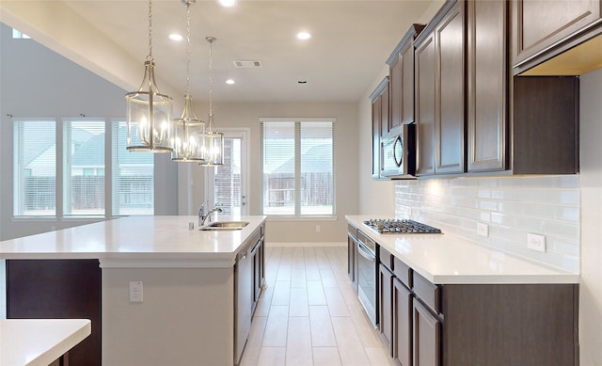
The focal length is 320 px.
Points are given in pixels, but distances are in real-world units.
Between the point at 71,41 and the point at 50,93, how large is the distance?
4.62 meters

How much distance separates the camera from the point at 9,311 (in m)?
2.15

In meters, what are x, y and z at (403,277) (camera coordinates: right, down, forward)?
(0.62, 0.57, 1.96)

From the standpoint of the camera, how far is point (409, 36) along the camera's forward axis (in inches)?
99.8

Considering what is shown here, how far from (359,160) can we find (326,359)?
4.52m

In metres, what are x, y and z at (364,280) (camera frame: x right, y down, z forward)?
(0.61, 0.93, 3.08)

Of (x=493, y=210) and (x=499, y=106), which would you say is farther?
(x=493, y=210)

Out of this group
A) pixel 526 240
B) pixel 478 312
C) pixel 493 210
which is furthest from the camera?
pixel 493 210

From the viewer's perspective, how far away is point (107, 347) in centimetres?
202

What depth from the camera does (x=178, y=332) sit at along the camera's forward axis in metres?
2.03

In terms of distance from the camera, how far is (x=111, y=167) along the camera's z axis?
6.56 m

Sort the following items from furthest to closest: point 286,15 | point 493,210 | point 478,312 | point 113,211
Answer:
point 113,211
point 286,15
point 493,210
point 478,312

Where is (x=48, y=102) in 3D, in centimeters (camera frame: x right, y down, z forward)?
(-519, -166, 662)

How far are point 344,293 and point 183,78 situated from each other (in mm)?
3977

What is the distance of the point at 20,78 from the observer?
6.61m

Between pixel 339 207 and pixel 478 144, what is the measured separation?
5059 mm

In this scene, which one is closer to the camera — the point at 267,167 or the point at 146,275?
the point at 146,275

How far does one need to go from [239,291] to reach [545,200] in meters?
1.89

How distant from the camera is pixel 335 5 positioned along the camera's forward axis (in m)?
2.96

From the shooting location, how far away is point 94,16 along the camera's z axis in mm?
3180

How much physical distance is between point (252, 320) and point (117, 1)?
10.5 feet

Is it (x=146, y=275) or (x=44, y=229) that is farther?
(x=44, y=229)

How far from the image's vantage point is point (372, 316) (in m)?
2.75
